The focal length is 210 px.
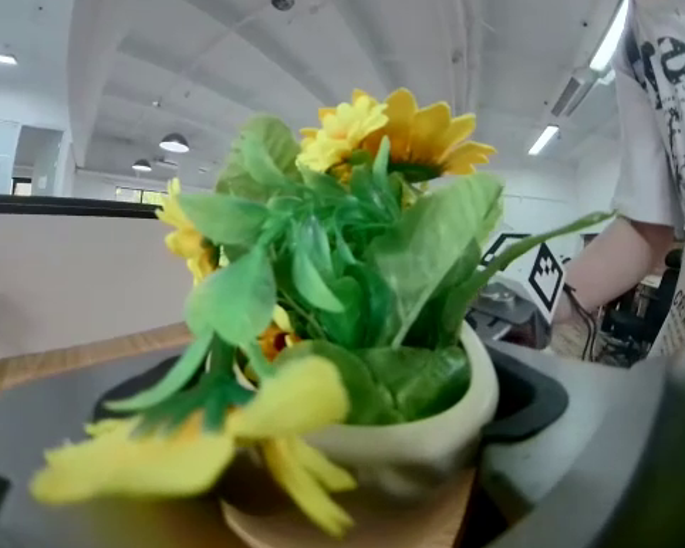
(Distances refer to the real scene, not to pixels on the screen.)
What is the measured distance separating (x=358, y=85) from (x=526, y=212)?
4.335 metres

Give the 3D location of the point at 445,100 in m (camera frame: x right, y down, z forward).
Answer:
(1.944, -3.144, 2.919)

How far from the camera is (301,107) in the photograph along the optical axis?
11.597 feet

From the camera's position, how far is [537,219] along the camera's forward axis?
3.498 meters

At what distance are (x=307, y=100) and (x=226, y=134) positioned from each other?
7.905 ft

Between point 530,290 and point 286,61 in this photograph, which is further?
point 286,61

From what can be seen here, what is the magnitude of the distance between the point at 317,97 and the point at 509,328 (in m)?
4.643

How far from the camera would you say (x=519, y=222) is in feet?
12.303

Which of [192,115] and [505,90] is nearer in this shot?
[505,90]

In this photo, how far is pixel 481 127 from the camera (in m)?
3.313

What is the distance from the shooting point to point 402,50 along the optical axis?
77.35 inches

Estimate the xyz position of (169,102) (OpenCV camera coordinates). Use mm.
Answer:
(-3460, -3226, 2664)

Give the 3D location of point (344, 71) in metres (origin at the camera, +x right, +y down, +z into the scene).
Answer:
(0.040, -3.308, 2.577)

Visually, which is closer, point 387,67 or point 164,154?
point 387,67

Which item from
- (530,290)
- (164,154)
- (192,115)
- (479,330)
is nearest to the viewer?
(530,290)

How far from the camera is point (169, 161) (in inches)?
167.61

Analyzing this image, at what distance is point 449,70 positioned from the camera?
1.959 meters

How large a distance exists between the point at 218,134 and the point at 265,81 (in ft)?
7.594

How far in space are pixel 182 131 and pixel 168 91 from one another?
1.523m

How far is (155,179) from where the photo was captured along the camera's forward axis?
415.8 centimetres

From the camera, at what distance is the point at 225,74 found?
92.63 inches

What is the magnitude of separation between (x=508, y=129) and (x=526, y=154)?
3.001ft

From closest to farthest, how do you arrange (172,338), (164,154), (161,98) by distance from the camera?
1. (172,338)
2. (161,98)
3. (164,154)
